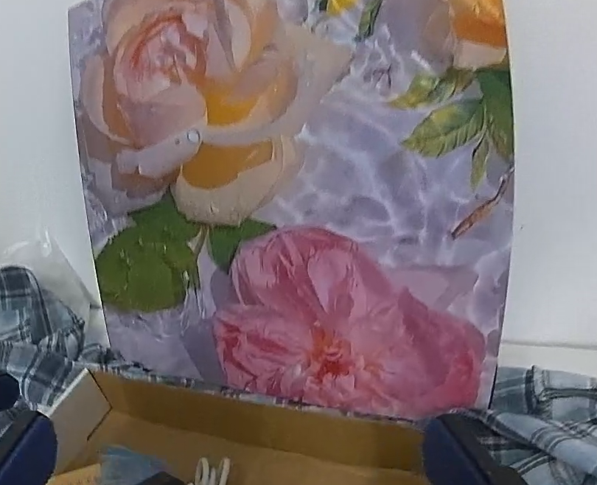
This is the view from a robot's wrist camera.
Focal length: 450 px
The depth offset of the point at <266, 336> relative to the point at <430, 291> is 4.6 centimetres.
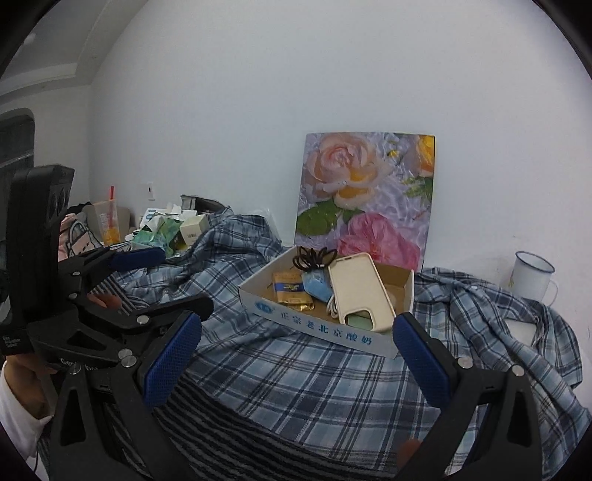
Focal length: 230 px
The depth offset of the point at <165, 173> relative to the point at <240, 161> is 21.2 centimetres.
